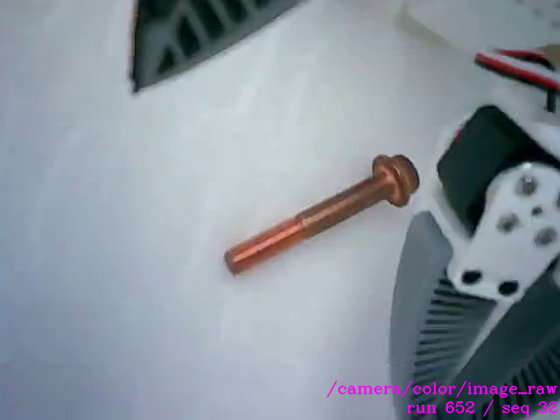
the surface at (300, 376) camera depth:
277 mm
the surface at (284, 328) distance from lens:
282 mm
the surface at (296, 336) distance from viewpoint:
281 mm
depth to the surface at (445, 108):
266 mm
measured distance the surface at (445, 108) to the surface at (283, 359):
206 mm
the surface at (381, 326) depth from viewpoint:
271 mm
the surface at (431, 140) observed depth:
267 mm
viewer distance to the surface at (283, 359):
280 mm
